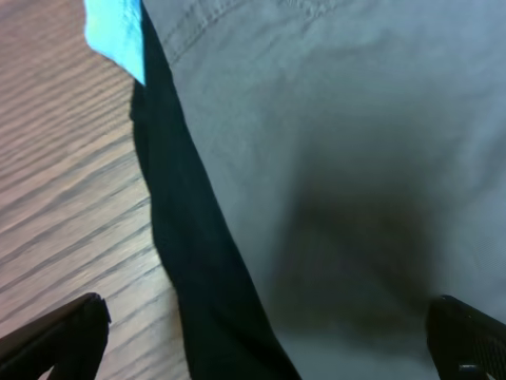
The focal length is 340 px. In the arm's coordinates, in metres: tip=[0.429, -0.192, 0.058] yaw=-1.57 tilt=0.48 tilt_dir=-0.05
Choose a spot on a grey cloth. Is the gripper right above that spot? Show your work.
Grey cloth: at (397, 119)
Spot straight below the gripper: (264, 289)
Error right in the picture ~ 0.045 m
Error up in the picture ~ 0.059 m
Picture right, in the arm's axes = (cos(yaw), sin(yaw)) = (cos(-1.57), sin(-1.57)) = (0.001, -1.000)
Picture up, in the arm's axes = (-sin(yaw), cos(yaw)) = (1.000, 0.001)
Move = error right * picture right + error up * picture up = 0.045 * (0.001, -1.000) + 0.059 * (1.000, 0.001) = (0.059, -0.045) m
Target = tip + move = (0.429, -0.192) + (0.059, -0.045) = (0.488, -0.237) m
Distance to move = sqrt(0.059**2 + (-0.045)**2) = 0.074 m
Lined up (within 0.02 m)? 0.074 >= 0.02, so no
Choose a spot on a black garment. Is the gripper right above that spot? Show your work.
Black garment: at (233, 348)
Spot straight below the gripper: (264, 289)
Error right in the picture ~ -0.012 m
Error up in the picture ~ -0.026 m
Picture right, in the arm's axes = (cos(yaw), sin(yaw)) = (cos(-1.57), sin(-1.57)) = (0.001, -1.000)
Picture up, in the arm's axes = (-sin(yaw), cos(yaw)) = (1.000, 0.001)
Move = error right * picture right + error up * picture up = -0.012 * (0.001, -1.000) + (-0.026) * (1.000, 0.001) = (-0.026, 0.012) m
Target = tip + move = (0.429, -0.192) + (-0.026, 0.012) = (0.403, -0.180) m
Distance to move = sqrt((-0.026)**2 + 0.012**2) = 0.029 m
Lined up (within 0.02 m)? 0.029 >= 0.02, so no
